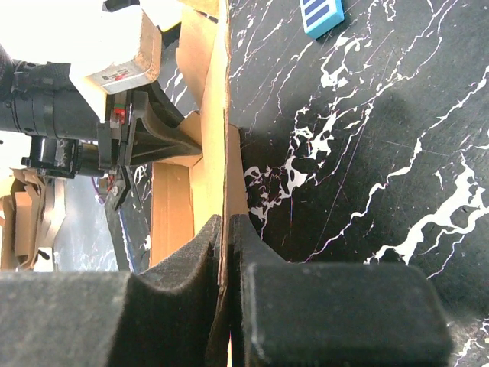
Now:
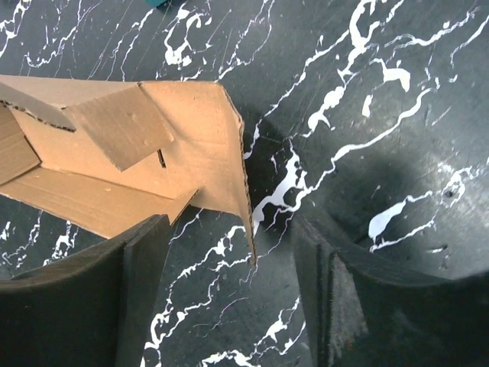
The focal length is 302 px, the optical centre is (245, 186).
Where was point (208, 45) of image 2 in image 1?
[366, 65]
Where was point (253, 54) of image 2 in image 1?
[417, 68]
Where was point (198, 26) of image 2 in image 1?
[356, 49]
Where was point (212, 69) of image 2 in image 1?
[369, 88]
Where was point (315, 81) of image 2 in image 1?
out of view
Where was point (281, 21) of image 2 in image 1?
[455, 30]
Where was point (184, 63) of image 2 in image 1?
[340, 85]
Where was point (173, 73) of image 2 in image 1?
[327, 94]
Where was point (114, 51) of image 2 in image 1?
[272, 81]
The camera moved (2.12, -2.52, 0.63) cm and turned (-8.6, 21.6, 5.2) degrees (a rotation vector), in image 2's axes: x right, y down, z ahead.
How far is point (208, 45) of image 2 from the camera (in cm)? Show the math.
Same point in image 1: (366, 65)
Lens distortion: small
With the camera's turn undone = (366, 65) rotated by (8.6, -21.6, -5.2) degrees = (237, 13)
Parallax in y = 13 - 45 = -32 px
Pixels from centre = 13 - 186 = -173 px
Depth = (focal length * move down - pixels from centre * move ahead) / parallax = (302 * (-2.52) - (-173) * 0.63) / (-32) = (-761.04 - (-108.99)) / (-32) = -652.05 / (-32) = 20.4 cm
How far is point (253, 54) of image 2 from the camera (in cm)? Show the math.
Same point in image 1: (417, 68)
Lens distortion: small
With the camera's turn undone = (417, 68) rotated by (8.6, -21.6, -5.2) degrees = (282, 21)
Parallax in y = 21 - 54 = -33 px
Pixels from centre = 21 - 186 = -165 px
Depth = (focal length * move down - pixels from centre * move ahead) / parallax = (302 * (-2.52) - (-165) * 0.63) / (-33) = (-761.04 - (-103.95)) / (-33) = -657.09 / (-33) = 19.9 cm
